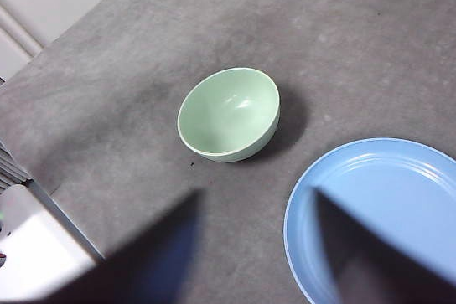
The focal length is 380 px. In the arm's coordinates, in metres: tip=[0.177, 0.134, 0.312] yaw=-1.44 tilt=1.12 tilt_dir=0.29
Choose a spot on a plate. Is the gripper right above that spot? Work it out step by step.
Plate: pixel (432, 186)
Where the gripper would land: below the image
Offset right in the image ~ 0.102 m
Offset up in the image ~ 0.143 m
Image right, in the arm's axes = (cos(yaw), sin(yaw)) = (cos(-1.44), sin(-1.44)) = (0.130, -0.991)
Image up, in the arm's axes = (-sin(yaw), cos(yaw)) = (0.991, 0.130)
Move = offset right * image right + offset up * image up = 0.102 * (0.130, -0.991) + 0.143 * (0.991, 0.130) = (0.155, -0.082) m
Target = tip + move = (0.177, 0.134) + (0.155, -0.082) = (0.332, 0.052) m
Length of the move = sqrt(0.155**2 + (-0.082)**2) = 0.175 m
Lined up (within 0.02 m)? 0.175 >= 0.02, so no
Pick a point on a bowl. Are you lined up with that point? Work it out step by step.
Bowl: pixel (229, 112)
Where the gripper would land: below the image
Offset right in the image ~ -0.122 m
Offset up in the image ~ 0.277 m
Image right, in the arm's axes = (cos(yaw), sin(yaw)) = (cos(-1.44), sin(-1.44)) = (0.130, -0.991)
Image up, in the arm's axes = (-sin(yaw), cos(yaw)) = (0.991, 0.130)
Move = offset right * image right + offset up * image up = -0.122 * (0.130, -0.991) + 0.277 * (0.991, 0.130) = (0.259, 0.157) m
Target = tip + move = (0.177, 0.134) + (0.259, 0.157) = (0.436, 0.291) m
Length of the move = sqrt(0.259**2 + 0.157**2) = 0.303 m
Lined up (within 0.02 m)? 0.303 >= 0.02, so no
